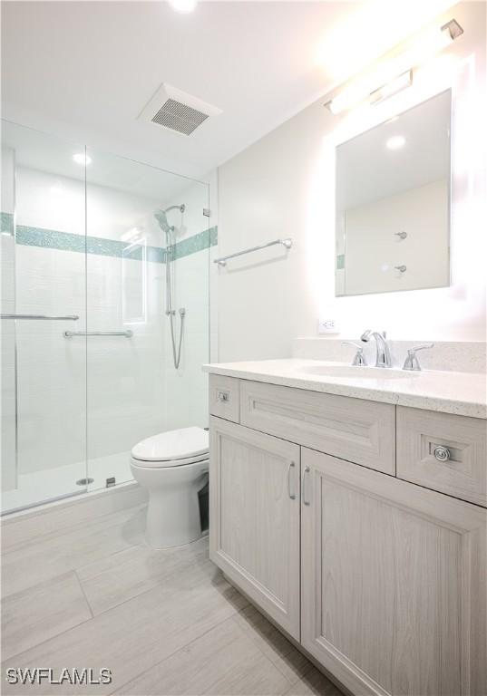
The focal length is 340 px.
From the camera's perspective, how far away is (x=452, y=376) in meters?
1.09

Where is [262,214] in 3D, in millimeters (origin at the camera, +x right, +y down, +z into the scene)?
(114, -802, 2021)

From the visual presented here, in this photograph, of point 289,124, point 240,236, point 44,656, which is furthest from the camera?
point 240,236

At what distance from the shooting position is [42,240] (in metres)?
2.28

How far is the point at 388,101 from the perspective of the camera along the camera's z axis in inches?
55.4

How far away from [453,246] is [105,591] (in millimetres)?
1886

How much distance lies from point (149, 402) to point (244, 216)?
5.11 ft

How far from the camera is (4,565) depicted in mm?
1488

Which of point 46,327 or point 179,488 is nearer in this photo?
point 179,488

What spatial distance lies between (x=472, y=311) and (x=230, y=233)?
156 centimetres

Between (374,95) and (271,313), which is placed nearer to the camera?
(374,95)

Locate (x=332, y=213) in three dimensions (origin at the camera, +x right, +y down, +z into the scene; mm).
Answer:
(430, -652, 1632)

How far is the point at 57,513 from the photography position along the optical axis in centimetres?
179

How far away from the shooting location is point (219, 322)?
7.89ft

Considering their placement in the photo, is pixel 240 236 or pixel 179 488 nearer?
pixel 179 488

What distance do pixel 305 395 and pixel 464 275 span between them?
0.76 metres

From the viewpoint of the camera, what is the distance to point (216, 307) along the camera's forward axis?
2.44m

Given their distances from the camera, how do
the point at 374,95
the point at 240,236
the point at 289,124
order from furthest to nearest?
the point at 240,236, the point at 289,124, the point at 374,95

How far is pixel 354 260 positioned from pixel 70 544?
6.37 ft

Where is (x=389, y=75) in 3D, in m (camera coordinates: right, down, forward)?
(0.58, -1.09, 1.35)

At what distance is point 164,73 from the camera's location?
5.02ft

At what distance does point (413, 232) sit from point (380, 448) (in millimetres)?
954

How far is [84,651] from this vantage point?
3.58ft
